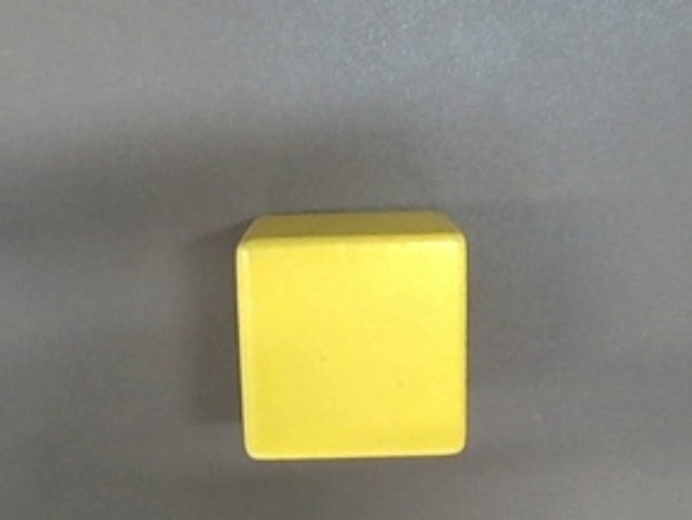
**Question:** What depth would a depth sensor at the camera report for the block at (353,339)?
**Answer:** About 201 mm.

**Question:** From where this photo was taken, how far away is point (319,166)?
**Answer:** About 241 mm.

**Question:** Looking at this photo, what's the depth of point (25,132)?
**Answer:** About 238 mm.

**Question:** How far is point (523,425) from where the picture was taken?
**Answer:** About 253 mm.

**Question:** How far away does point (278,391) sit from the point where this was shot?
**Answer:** About 202 mm.

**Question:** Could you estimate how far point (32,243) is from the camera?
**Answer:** About 243 mm.

